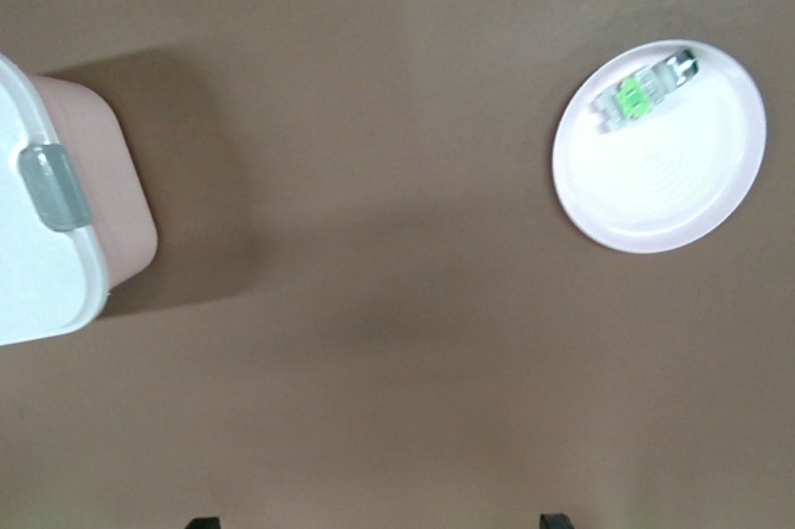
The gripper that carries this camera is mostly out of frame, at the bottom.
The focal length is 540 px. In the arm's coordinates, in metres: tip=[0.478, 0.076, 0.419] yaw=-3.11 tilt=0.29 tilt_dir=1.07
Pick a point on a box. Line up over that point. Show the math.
Box: at (24, 259)
Where the gripper would land: (461, 242)
Offset right in the picture ≈ -0.359 m
Offset up in the picture ≈ 0.013 m, after correcting for the viewing angle (in raw pixels, the point is below the landing spot)
Picture right, in the arm's axes = (cos(yaw), sin(yaw)) = (cos(-3.11), sin(-3.11)) = (-1.000, -0.032)
Picture up, in the arm's axes = (-sin(yaw), cos(yaw)) = (0.032, -1.000)
Move = offset right × picture right + offset up × picture up = -0.359 × (-1.000, -0.032) + 0.013 × (0.032, -1.000) = (0.359, -0.002) m
Goal = tip + move = (0.478, 0.076) + (0.359, -0.002) = (0.837, 0.074) m
Length of the move = √(0.359² + (-0.002)²) = 0.359 m
Lined up already (within 0.02 m)? 0.359 ≥ 0.02, so no
